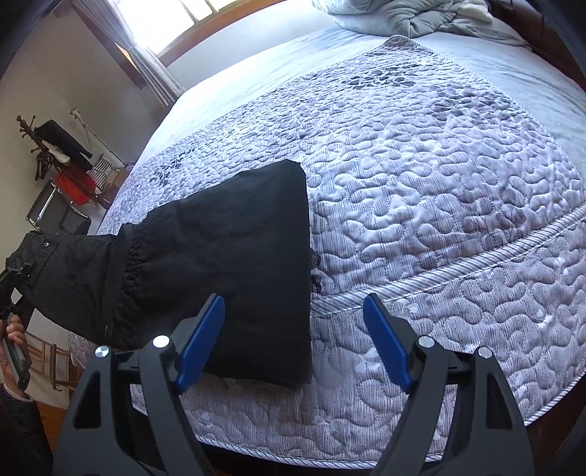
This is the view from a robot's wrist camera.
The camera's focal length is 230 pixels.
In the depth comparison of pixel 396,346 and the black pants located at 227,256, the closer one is pixel 396,346.
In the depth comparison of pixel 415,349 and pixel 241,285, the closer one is pixel 415,349.
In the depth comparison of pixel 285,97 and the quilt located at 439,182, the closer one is the quilt located at 439,182.
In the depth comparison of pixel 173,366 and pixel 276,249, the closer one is pixel 173,366.
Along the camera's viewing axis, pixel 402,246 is 0.186 m out.
